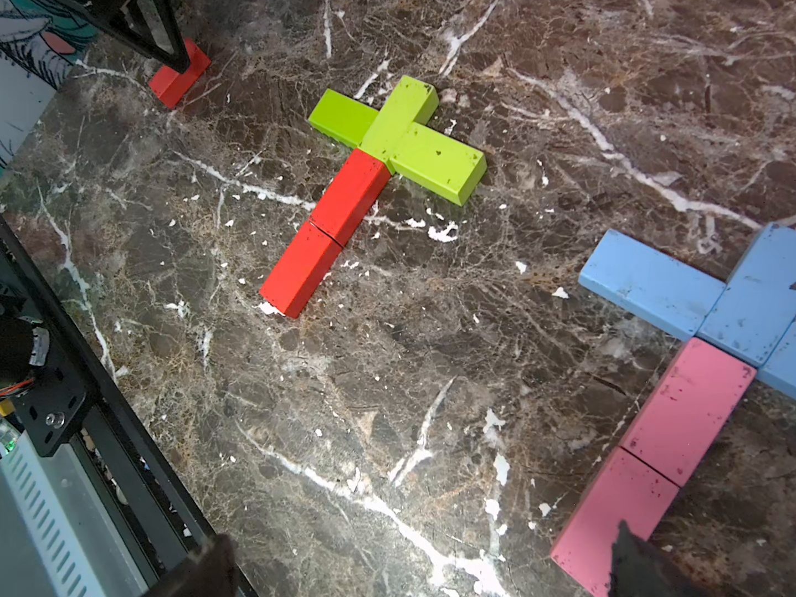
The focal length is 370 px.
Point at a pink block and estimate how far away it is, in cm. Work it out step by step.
Pixel: (681, 418)
Edges: (650, 466), (724, 352)
Apparent size = sqrt((724 - 650)^2 + (466 - 352)^2) = 136 px
Actual size ≈ 6.0 cm
Depth = focal length * actual size / apparent size = 370 * 6.0 / 136 = 16.3 cm
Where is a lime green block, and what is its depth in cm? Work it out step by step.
Pixel: (342, 116)
Edges: (332, 137), (352, 99)
Apparent size = sqrt((352 - 332)^2 + (137 - 99)^2) = 43 px
Actual size ≈ 3.1 cm
Depth = focal length * actual size / apparent size = 370 * 3.1 / 43 = 26.7 cm
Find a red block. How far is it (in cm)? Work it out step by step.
Pixel: (312, 252)
Edges: (275, 307), (324, 233)
Apparent size = sqrt((324 - 275)^2 + (307 - 233)^2) = 89 px
Actual size ≈ 6.0 cm
Depth = focal length * actual size / apparent size = 370 * 6.0 / 89 = 24.9 cm
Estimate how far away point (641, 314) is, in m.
0.194
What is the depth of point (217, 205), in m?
0.328
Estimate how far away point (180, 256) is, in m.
0.329
